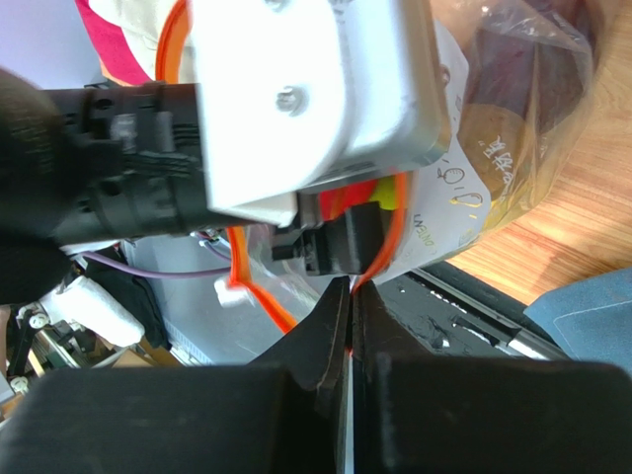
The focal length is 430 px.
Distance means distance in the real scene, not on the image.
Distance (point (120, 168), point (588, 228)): 30cm
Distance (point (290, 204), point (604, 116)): 25cm
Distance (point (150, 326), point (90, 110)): 90cm
